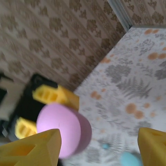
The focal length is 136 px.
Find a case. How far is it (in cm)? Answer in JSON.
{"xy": [63, 129], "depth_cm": 11.9}
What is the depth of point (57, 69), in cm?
74.0
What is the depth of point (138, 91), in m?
0.494
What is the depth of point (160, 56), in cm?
52.3
